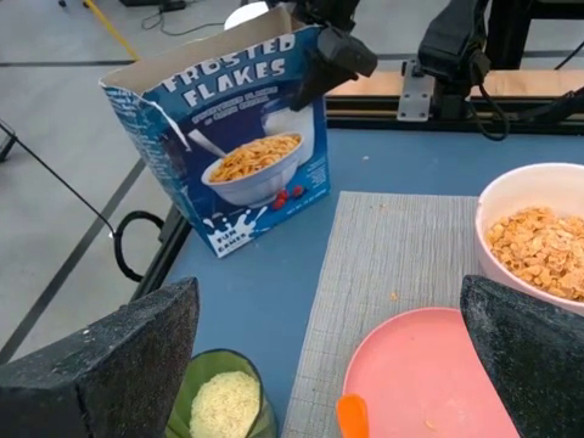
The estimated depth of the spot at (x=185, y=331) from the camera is 94 millimeters.
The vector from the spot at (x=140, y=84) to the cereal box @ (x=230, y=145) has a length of 111 millimeters.
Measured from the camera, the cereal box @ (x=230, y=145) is 454 millimeters away.
